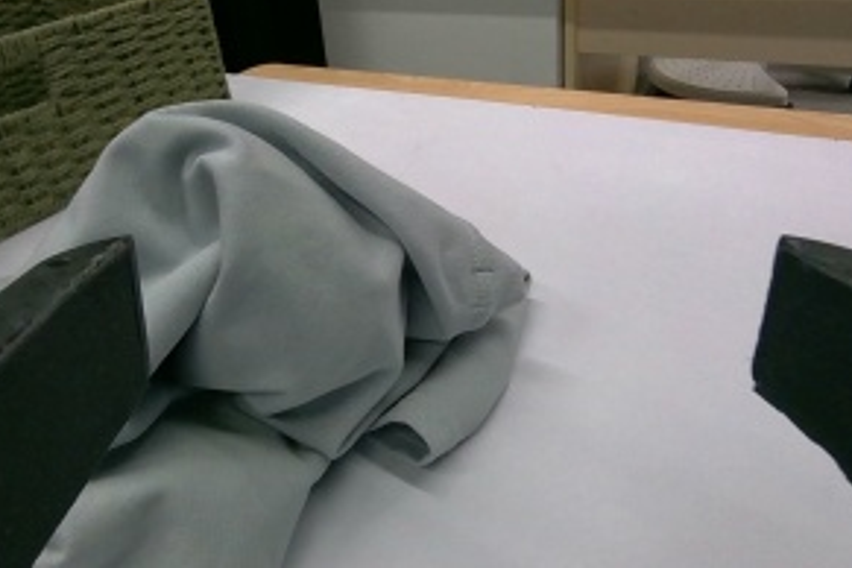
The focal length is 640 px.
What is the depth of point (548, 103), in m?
0.557
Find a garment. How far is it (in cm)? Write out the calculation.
Pixel: (270, 247)
Endpoints: (103, 153), (320, 477)
Size in the image = √((320 - 103)² + (477 - 153)²) = 390 px
Real size ≈ 13.6 cm
Depth = focal length × real size / size in the image = 640 × 13.6 / 390 = 22.3 cm
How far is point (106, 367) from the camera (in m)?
0.080
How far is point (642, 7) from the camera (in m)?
1.434
